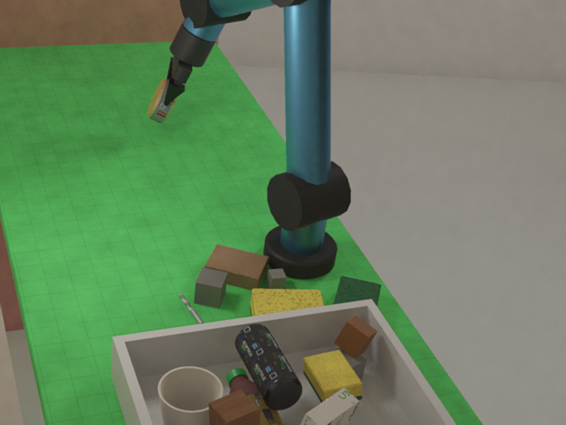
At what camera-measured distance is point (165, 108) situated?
1.874 meters

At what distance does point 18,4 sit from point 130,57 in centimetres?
27.6

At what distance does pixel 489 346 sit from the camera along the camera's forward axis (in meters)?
2.880

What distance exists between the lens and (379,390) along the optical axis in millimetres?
1416

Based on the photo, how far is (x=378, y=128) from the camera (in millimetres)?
3964

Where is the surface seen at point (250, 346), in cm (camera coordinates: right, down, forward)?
(-4.4, 18.3, 131.6)

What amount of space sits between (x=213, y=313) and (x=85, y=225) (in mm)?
313

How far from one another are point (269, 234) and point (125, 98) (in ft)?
1.993

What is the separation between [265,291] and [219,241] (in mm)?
200

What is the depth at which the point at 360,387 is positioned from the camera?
1.304m

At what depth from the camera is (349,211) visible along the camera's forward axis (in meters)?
3.411

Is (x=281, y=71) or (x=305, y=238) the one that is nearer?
(x=305, y=238)

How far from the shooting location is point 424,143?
3902 millimetres

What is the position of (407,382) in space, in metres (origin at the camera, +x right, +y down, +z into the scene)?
(0.176, 0.241, 1.365)

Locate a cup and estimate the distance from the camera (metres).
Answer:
[188, 395], 1.313 metres

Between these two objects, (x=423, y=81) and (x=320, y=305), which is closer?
(x=320, y=305)

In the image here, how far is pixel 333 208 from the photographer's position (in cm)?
158.1

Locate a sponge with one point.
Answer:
(331,375)

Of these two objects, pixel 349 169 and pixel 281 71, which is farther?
pixel 281 71
